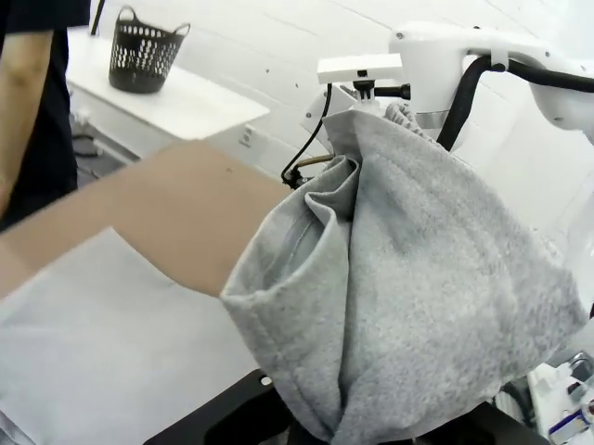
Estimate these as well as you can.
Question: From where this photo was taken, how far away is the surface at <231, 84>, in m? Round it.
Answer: 1.66 meters

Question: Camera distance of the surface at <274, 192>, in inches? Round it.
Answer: 29 inches

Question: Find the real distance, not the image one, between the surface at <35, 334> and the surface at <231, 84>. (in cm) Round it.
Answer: 164 centimeters

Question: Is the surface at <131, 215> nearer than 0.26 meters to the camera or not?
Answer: nope

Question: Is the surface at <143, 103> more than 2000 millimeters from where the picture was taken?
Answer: nope

